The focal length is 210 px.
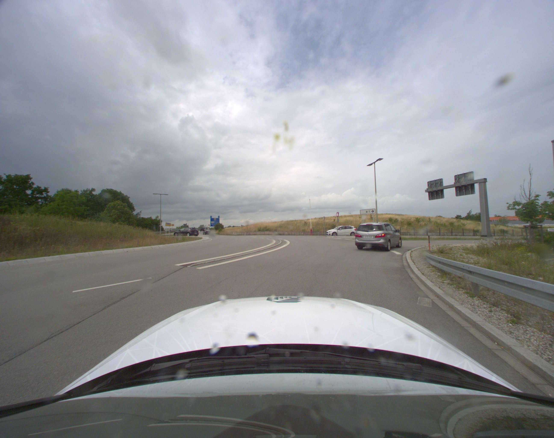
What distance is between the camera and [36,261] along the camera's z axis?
8896 millimetres

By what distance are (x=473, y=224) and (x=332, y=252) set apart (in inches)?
2532

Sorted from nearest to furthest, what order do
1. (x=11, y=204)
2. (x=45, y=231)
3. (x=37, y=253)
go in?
(x=37, y=253), (x=45, y=231), (x=11, y=204)

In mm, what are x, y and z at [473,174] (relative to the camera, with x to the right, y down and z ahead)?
(25462, -5662, 27429)

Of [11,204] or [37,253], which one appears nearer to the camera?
[37,253]

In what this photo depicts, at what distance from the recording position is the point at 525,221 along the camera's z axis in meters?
13.7

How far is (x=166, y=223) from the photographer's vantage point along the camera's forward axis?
4077 cm

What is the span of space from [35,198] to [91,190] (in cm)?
982

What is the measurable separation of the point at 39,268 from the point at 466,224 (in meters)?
75.8

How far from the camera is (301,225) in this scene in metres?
44.3

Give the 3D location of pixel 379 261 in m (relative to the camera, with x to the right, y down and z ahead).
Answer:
(3.87, 1.68, 8.16)

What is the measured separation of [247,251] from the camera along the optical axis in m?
11.7

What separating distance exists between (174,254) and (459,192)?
35935 millimetres

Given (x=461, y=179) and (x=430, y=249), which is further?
(x=461, y=179)

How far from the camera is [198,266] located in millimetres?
7662

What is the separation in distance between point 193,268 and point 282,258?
11.8 ft

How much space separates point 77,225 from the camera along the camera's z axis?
18.3m

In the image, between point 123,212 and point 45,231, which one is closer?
point 45,231

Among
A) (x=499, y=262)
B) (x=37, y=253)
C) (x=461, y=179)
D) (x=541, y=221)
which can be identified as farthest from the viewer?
(x=461, y=179)

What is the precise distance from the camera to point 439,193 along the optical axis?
31714 mm

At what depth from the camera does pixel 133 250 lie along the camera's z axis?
12383mm

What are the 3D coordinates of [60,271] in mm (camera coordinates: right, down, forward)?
(-7622, 1847, 7180)

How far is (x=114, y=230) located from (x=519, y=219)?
31097 millimetres
